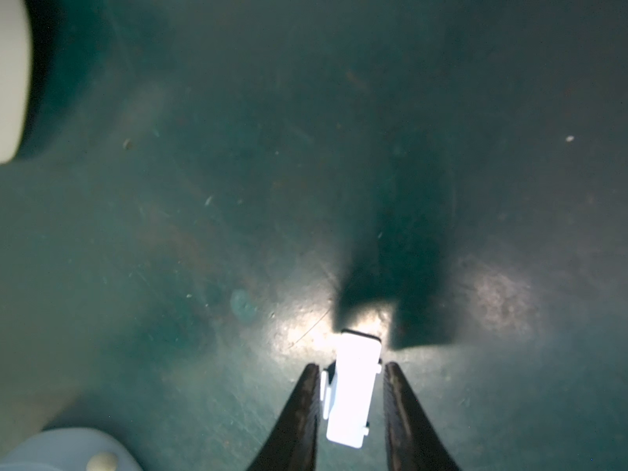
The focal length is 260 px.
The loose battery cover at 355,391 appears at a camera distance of 11.3 centimetres.
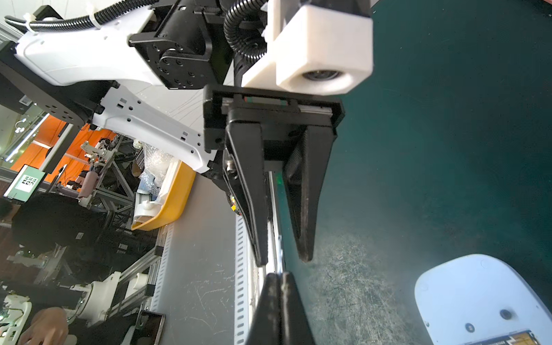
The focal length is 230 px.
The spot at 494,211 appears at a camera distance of 26.2 centimetres.
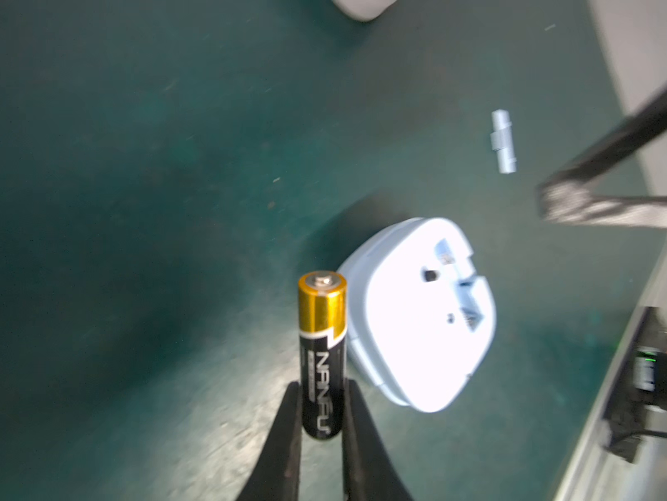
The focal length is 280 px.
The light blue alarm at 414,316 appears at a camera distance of 15.3 centimetres.
